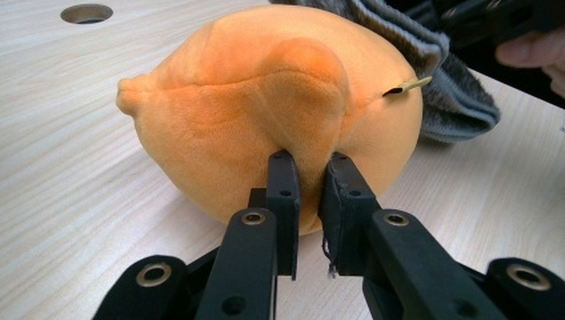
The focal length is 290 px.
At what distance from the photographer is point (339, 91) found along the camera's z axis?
0.09 metres

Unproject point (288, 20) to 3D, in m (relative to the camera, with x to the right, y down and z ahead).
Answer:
(0.002, -0.049, 0.102)

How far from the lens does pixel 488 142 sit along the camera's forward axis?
0.25m

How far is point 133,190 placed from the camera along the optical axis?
7.02 inches

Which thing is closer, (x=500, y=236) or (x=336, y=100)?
(x=336, y=100)

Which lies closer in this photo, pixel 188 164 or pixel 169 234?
pixel 188 164

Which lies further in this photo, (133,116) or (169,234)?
(169,234)

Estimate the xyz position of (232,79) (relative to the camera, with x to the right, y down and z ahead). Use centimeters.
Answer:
(-1.7, -2.7, 9.6)

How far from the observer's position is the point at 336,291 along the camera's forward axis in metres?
0.15

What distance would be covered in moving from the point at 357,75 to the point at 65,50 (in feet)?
0.95

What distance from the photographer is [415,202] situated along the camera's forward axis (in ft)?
0.64

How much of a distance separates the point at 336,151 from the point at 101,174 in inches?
6.16

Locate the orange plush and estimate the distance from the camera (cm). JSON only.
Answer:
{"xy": [267, 114], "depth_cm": 9.4}

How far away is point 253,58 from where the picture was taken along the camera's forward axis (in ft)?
0.31

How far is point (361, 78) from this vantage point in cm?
10.1

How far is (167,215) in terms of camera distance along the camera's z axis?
170mm

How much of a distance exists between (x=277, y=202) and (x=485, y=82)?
33.2 centimetres
